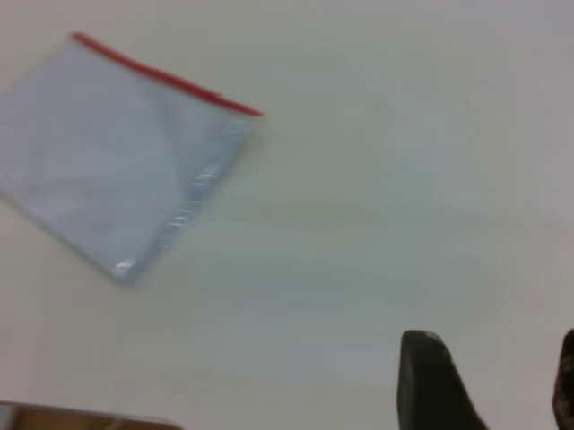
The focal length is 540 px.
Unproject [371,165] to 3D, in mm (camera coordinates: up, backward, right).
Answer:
(58, -582, 96)

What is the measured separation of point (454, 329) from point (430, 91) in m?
0.272

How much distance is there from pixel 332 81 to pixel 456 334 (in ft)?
1.034

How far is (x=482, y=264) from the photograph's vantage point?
0.513m

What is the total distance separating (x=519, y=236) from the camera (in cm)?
51.8

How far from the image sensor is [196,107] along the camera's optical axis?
2.113 ft

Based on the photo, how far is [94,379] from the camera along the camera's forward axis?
49.4 centimetres

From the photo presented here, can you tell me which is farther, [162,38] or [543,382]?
[162,38]

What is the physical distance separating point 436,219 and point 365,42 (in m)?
0.245

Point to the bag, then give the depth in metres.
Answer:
(117, 161), 0.615 metres

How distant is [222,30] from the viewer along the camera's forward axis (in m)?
0.685

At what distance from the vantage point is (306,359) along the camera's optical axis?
0.485 metres

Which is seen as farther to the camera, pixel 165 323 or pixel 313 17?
pixel 313 17

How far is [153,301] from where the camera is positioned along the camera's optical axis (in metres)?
0.527

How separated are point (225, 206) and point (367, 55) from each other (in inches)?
9.86

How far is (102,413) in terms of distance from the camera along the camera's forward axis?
1.567 ft

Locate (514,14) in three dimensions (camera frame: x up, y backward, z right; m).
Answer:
(0.243, -0.652, 0.275)
